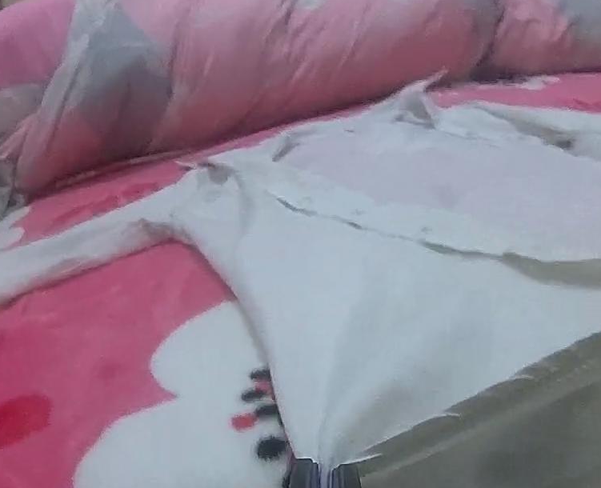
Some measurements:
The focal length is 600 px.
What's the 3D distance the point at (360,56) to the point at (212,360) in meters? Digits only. 0.662
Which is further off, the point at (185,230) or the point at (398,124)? point at (398,124)
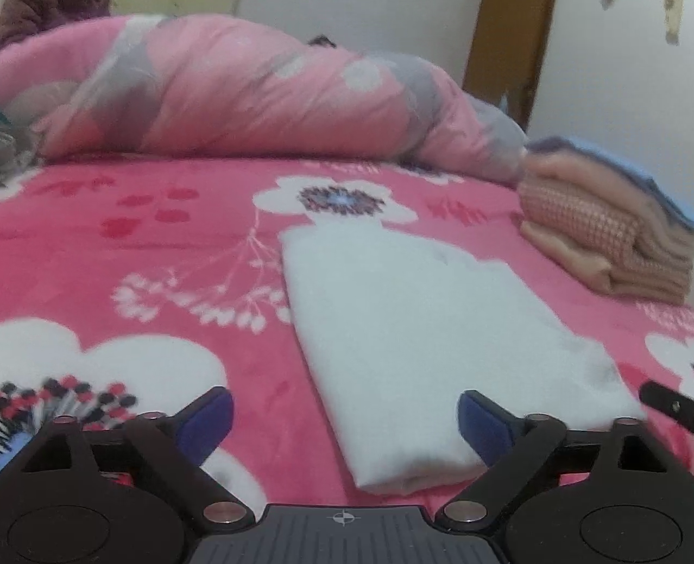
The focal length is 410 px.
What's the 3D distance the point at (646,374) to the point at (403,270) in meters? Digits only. 0.257
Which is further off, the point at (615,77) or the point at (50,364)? point at (615,77)
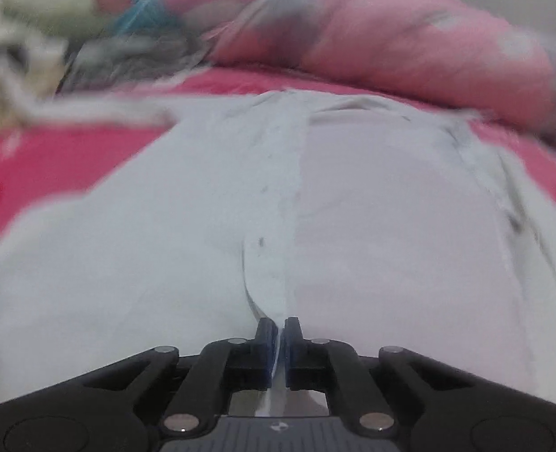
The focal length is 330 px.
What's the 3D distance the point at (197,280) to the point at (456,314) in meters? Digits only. 0.159
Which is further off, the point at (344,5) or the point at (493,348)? point at (344,5)
